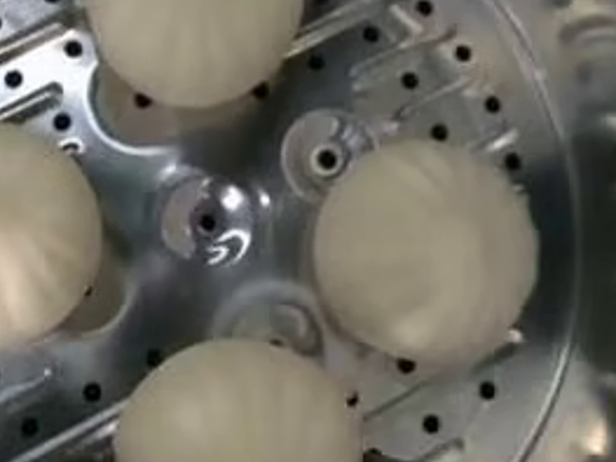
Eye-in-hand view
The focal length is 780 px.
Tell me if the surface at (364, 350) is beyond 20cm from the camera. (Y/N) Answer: Y
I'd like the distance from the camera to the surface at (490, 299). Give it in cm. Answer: It's about 25.8cm away.
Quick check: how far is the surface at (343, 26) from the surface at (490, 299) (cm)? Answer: Around 11.8cm, point to point.
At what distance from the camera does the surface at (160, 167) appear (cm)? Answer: About 28.2cm from the camera.
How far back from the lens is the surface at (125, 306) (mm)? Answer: The surface at (125, 306) sits about 271mm away.
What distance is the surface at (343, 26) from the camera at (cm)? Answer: The surface at (343, 26) sits about 30.4cm away.
